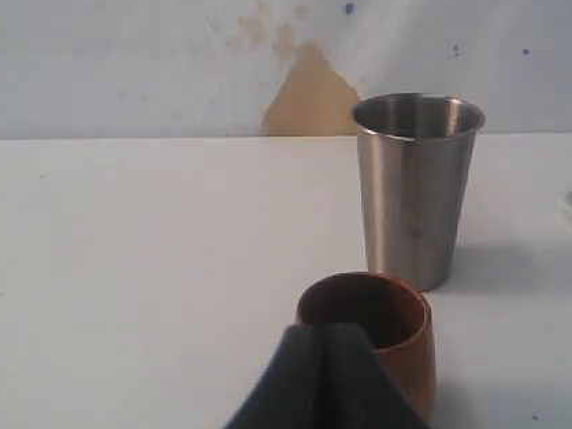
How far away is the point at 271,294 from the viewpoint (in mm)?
480

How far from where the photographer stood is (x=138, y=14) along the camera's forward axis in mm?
691

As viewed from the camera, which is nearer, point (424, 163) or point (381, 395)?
point (381, 395)

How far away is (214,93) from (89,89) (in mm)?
134

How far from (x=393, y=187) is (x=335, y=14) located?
31.5cm

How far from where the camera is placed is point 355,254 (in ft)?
1.717

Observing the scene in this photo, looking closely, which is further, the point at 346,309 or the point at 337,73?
the point at 337,73

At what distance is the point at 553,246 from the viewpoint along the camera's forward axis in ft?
1.739

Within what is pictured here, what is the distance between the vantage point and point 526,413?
37.6 centimetres

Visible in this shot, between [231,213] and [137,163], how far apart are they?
0.153 meters

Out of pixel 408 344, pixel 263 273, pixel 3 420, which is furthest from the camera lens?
pixel 263 273

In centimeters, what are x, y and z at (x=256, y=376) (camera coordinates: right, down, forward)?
(-1.7, 9.6, 40.8)

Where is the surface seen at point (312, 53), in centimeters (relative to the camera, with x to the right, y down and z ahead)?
(2.9, -17.2, 71.2)

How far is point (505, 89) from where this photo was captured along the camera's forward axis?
2.394 ft

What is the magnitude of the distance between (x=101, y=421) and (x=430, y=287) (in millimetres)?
235

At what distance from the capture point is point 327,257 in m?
0.520

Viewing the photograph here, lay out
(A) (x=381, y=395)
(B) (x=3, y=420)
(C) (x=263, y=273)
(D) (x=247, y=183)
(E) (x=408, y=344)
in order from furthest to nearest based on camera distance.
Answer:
(D) (x=247, y=183)
(C) (x=263, y=273)
(B) (x=3, y=420)
(E) (x=408, y=344)
(A) (x=381, y=395)

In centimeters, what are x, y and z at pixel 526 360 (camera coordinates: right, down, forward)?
(14.7, 8.9, 41.4)

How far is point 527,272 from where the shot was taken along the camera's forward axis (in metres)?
0.498

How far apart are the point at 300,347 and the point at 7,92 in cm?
71.9

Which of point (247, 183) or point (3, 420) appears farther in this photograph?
point (247, 183)

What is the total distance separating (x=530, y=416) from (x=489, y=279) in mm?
134

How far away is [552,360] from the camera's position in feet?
1.356
